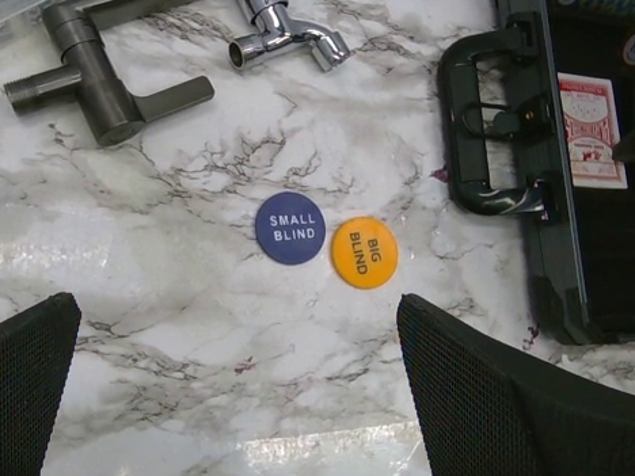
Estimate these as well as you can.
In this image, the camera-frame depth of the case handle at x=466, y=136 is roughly thirty-eight centimetres.
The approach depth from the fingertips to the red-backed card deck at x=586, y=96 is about twenty-seven centimetres.
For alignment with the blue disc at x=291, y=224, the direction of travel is right.
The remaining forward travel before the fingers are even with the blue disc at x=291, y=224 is fifteen centimetres.
